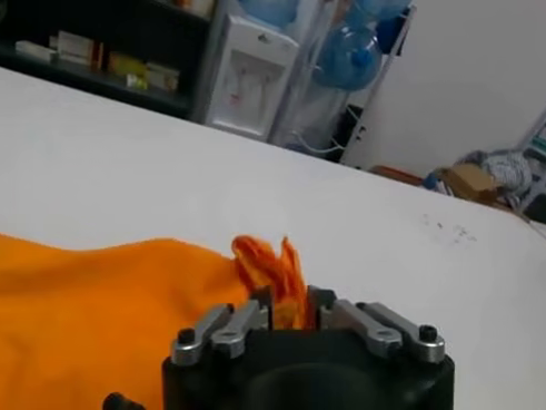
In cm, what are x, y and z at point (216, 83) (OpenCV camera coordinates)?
(-24.1, -51.7, 156.1)

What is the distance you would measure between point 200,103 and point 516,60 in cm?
185.8

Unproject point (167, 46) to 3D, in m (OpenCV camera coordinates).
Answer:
(-0.512, -0.766, 1.775)

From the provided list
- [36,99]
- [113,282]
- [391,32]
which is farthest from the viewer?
[391,32]

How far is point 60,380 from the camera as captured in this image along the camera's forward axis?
22.0 centimetres

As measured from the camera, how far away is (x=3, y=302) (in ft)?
0.80

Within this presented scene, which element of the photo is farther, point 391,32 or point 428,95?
point 428,95

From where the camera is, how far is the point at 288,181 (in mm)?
582

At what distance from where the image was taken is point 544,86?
2.24 meters

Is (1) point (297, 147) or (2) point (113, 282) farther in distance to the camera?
(1) point (297, 147)

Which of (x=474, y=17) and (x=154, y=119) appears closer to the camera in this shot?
(x=154, y=119)

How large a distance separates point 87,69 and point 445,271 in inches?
66.36

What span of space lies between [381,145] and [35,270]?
2.24 metres

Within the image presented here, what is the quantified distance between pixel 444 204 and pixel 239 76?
110.1 cm

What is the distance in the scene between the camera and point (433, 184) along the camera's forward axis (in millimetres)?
2169

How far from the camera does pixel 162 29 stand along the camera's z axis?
5.694ft

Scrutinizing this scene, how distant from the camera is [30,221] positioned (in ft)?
1.06

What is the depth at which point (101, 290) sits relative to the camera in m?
0.28

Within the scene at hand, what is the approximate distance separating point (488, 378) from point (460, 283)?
16.2 cm

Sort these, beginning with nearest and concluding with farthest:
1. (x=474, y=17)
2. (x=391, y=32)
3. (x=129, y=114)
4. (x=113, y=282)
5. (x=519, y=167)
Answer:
(x=113, y=282), (x=129, y=114), (x=391, y=32), (x=474, y=17), (x=519, y=167)

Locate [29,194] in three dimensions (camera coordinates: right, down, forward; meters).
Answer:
(-0.233, -0.010, 0.351)

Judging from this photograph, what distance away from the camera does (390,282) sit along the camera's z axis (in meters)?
0.44

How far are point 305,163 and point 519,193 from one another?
7.321ft
